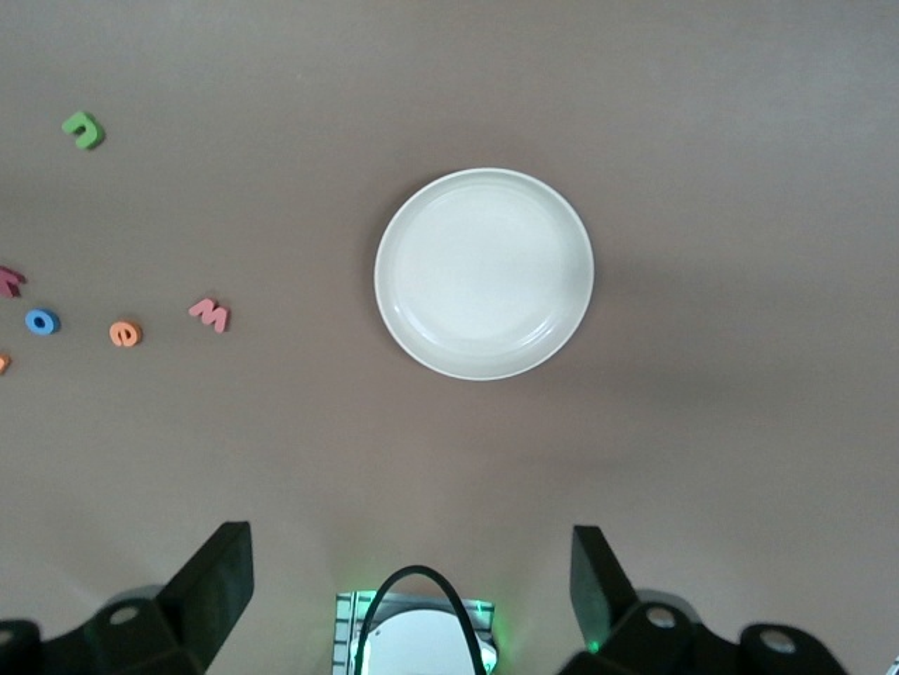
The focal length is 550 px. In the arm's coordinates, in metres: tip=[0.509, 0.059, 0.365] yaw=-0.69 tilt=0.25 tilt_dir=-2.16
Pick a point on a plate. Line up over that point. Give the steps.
Plate: pixel (485, 256)
Going straight down, the gripper lands at: (426, 262)
Error right in the picture ≈ 0.054 m
Error up in the picture ≈ 0.005 m
Picture right, in the arm's axes = (cos(yaw), sin(yaw)) = (cos(-0.69), sin(-0.69)) = (0.771, -0.637)
Picture up, in the arm's axes = (-sin(yaw), cos(yaw)) = (0.637, 0.771)
Move = error right × picture right + error up × picture up = 0.054 × (0.771, -0.637) + 0.005 × (0.637, 0.771) = (0.045, -0.031) m
Target = tip + move = (0.509, 0.059) + (0.045, -0.031) = (0.554, 0.028) m
Length of the move = √(0.045² + (-0.031)²) = 0.055 m
Lined up before the move (within 0.02 m)? 0.055 ≥ 0.02, so no
